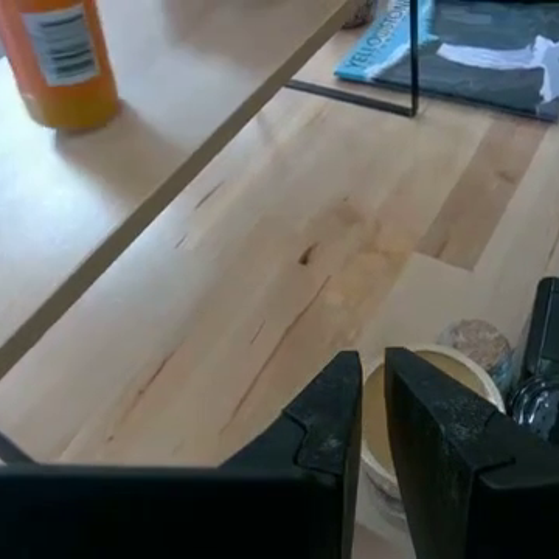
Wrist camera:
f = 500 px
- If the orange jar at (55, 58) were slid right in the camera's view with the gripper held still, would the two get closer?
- Yes.
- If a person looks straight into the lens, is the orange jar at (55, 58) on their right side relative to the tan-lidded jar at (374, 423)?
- Yes.
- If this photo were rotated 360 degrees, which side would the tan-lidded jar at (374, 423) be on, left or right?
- Right.
